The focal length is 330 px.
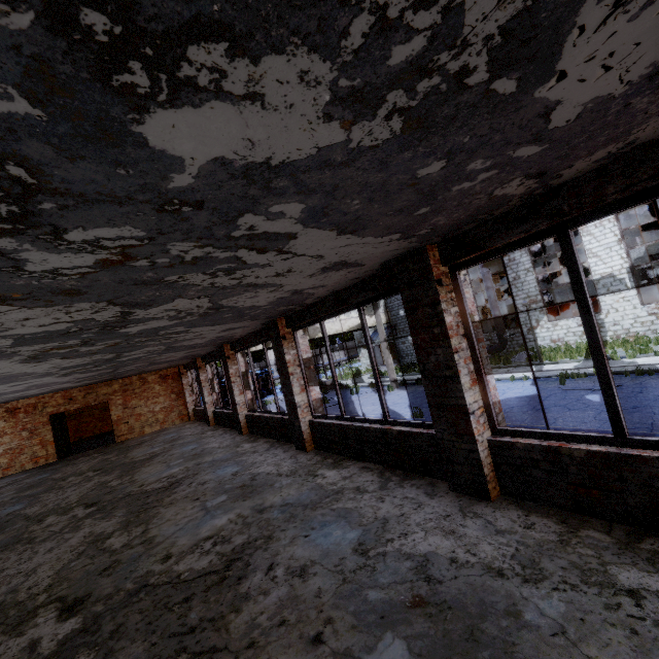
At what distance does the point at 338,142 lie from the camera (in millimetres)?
1613

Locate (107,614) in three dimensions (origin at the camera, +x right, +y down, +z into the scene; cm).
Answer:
(-239, 307, 355)

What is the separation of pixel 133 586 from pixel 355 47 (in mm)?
5502

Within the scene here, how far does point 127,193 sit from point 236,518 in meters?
5.03

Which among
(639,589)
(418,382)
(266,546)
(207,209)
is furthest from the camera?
(418,382)

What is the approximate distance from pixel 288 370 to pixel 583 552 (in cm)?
588

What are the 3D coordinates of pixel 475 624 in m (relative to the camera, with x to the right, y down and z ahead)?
(1.08, 2.18, 2.44)

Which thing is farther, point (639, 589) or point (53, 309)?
point (53, 309)

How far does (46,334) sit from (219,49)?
14.7 feet

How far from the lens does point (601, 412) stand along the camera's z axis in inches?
355

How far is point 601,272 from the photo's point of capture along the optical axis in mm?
18344

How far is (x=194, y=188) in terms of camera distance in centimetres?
172

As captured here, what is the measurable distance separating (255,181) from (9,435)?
20238mm

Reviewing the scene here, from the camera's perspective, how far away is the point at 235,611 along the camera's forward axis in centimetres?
315

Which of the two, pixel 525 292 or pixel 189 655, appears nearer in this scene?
pixel 189 655

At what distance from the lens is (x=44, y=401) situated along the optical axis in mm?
15906

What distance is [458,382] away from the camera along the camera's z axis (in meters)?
4.03

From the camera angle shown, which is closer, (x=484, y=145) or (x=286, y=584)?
(x=484, y=145)

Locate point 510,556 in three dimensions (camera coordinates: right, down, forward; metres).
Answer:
(1.65, 2.08, 3.02)

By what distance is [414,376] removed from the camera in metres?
23.9

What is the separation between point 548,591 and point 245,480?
549cm

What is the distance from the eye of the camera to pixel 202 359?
15.1 meters

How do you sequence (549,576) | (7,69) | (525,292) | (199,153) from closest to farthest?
1. (7,69)
2. (199,153)
3. (549,576)
4. (525,292)
